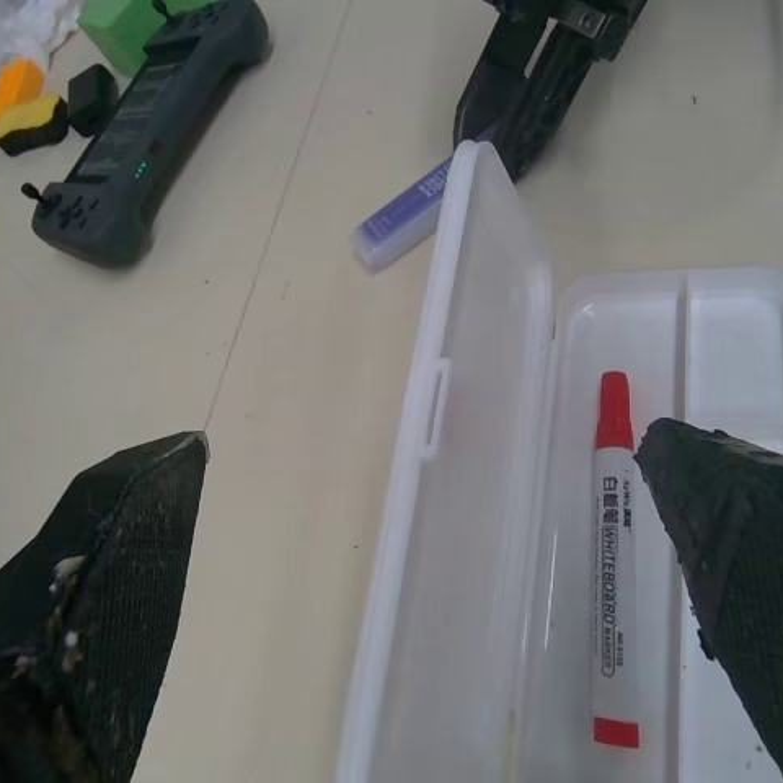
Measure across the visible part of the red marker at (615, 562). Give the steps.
Real span ≈ 12.7 cm
Edge pixels: (615, 372), (615, 744)
Apparent span = 744 − 372 = 372 px
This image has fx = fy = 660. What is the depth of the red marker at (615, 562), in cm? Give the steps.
Depth = focal length × real span ÷ apparent span = 660 × 12.7 ÷ 372 = 22.5 cm
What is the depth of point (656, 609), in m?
0.218
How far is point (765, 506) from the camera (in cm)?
7.1
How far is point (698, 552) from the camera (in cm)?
8.5
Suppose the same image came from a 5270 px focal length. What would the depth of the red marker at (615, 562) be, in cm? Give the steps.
Depth = focal length × real span ÷ apparent span = 5270 × 12.7 ÷ 372 = 179.9 cm
